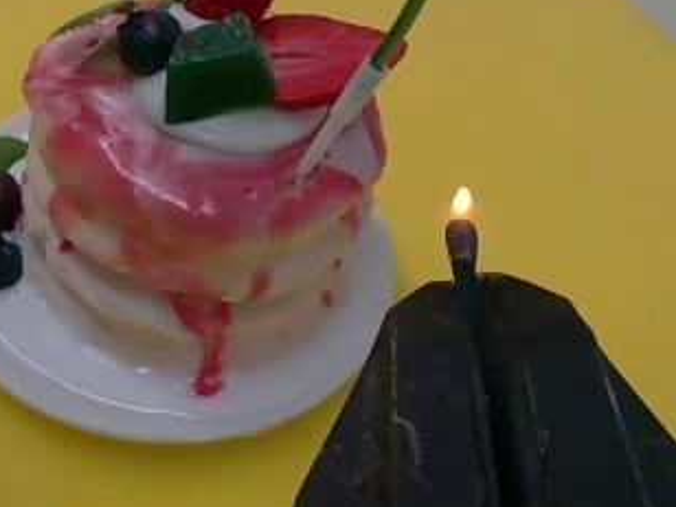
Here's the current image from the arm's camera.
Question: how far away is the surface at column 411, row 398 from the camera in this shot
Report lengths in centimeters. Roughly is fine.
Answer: 7 cm

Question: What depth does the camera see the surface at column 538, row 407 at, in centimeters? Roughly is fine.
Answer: 7 cm

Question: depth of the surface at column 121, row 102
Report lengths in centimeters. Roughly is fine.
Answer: 19 cm

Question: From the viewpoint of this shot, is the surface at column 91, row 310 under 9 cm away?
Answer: no

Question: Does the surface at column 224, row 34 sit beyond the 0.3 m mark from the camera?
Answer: no

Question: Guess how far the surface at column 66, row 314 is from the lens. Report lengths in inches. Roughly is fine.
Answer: 8 in

